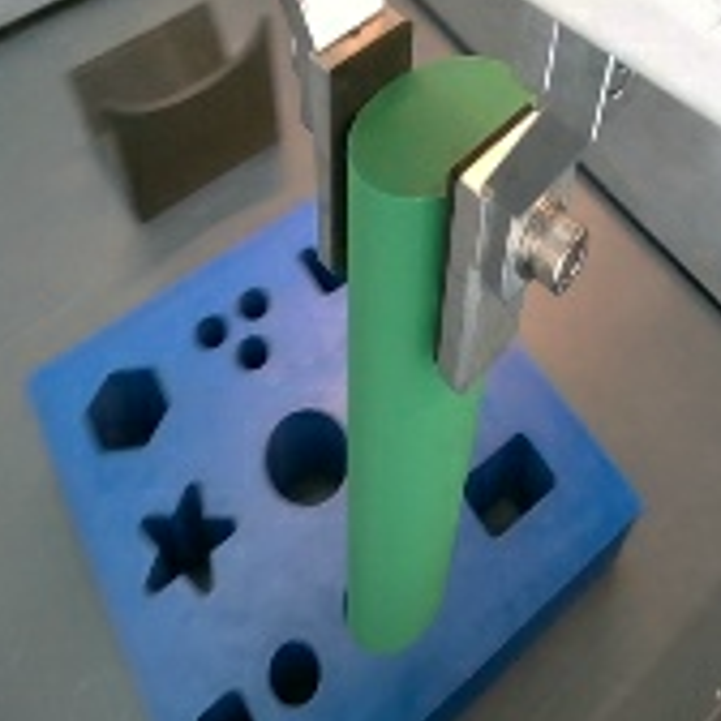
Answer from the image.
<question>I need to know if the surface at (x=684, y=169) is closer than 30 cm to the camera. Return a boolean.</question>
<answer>false</answer>
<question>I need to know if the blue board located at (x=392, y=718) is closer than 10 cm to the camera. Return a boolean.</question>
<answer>false</answer>
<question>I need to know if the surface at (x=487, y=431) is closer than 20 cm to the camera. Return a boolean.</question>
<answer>false</answer>
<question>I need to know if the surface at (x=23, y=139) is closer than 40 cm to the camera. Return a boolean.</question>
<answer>false</answer>
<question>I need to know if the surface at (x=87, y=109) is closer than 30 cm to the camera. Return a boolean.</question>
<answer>false</answer>
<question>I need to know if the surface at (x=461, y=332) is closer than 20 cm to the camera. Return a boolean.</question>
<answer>true</answer>
